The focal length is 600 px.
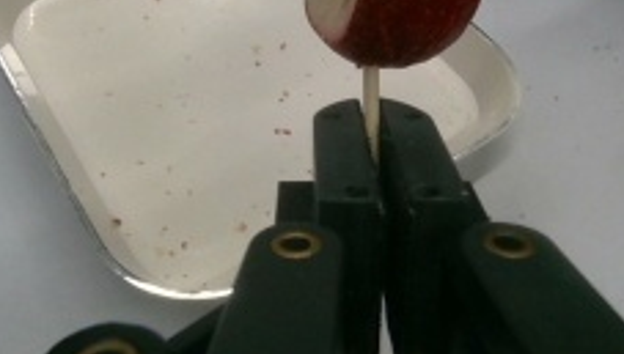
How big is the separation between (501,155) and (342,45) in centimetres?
14.2

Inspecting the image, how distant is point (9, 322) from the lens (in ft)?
0.518

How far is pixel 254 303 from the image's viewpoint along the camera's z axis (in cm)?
6.3

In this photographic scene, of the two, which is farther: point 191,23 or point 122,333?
point 191,23

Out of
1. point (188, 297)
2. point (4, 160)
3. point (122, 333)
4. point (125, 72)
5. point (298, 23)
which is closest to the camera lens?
point (122, 333)

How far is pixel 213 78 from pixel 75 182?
0.197ft

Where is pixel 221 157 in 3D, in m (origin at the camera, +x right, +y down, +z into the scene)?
(-0.029, -0.006, 0.190)

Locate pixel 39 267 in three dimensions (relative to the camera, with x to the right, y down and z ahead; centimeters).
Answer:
(-7.5, 2.5, 16.7)

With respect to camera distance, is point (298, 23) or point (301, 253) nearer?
point (301, 253)

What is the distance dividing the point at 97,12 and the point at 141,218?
0.088 metres

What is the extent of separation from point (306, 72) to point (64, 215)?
0.308ft

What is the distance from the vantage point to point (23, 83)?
18.9 cm

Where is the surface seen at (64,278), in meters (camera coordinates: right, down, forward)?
(-0.068, 0.028, 0.166)

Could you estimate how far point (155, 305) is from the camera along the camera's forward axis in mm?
166

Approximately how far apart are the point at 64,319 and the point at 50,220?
0.030 meters

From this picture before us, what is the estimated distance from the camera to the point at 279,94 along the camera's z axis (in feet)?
0.678

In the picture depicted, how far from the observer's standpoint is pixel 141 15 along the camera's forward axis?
21.7 cm

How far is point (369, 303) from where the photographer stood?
80 mm

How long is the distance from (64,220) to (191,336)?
4.73 inches

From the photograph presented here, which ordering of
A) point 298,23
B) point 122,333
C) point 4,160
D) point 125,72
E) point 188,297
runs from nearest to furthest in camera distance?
point 122,333
point 188,297
point 4,160
point 125,72
point 298,23

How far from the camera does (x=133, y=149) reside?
0.613ft

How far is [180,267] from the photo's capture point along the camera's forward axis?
0.556 ft

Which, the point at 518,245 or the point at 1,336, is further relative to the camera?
the point at 1,336
